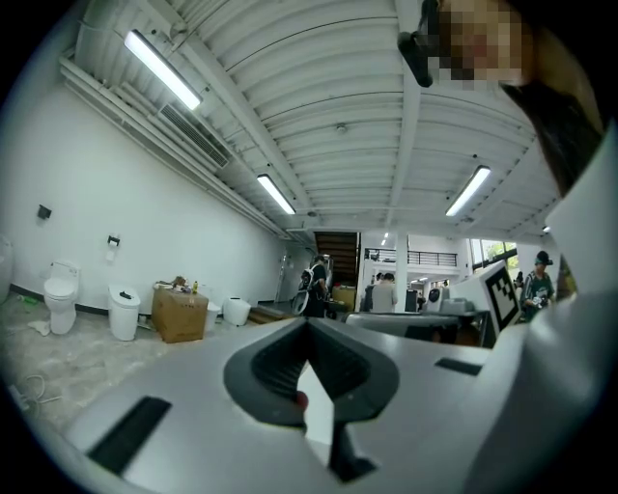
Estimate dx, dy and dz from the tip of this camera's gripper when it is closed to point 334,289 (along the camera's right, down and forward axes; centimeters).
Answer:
(61.8, 94.6, 312.4)

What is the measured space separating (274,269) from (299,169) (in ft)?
11.021

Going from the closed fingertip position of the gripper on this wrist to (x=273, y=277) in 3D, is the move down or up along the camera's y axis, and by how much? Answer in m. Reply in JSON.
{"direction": "down", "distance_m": 0.964}

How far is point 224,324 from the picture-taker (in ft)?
8.077

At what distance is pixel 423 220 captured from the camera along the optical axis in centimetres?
284.1

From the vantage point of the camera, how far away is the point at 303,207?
3114 mm

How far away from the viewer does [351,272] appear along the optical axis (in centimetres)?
459.6

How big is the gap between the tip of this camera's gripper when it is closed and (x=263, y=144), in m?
2.035

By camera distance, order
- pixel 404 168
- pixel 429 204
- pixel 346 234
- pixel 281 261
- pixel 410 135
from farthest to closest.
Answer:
pixel 281 261, pixel 346 234, pixel 429 204, pixel 404 168, pixel 410 135

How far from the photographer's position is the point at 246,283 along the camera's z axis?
3.519 metres

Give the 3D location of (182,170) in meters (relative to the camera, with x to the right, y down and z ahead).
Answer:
(-2.038, -1.246, 1.769)

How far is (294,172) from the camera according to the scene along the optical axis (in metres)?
2.275

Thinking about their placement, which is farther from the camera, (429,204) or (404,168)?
(429,204)

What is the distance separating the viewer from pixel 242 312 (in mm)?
2739

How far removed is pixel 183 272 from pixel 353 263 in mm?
4368

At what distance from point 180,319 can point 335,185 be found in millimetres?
3096

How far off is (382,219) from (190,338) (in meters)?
4.280

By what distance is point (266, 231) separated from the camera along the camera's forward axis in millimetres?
4218

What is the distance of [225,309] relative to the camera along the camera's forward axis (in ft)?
9.038

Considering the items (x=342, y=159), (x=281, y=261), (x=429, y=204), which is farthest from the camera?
(x=281, y=261)

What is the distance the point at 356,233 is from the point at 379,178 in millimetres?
2070

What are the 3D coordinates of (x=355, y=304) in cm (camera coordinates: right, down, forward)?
(111.7, 133.7, 313.2)

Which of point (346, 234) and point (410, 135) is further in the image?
point (346, 234)

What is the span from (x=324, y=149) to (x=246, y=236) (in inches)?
105.46

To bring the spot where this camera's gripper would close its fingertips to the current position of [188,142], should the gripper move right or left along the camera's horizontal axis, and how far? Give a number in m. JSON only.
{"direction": "left", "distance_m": 1.662}

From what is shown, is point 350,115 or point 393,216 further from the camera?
point 393,216

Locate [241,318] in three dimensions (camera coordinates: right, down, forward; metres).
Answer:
(-1.364, 1.513, 2.707)
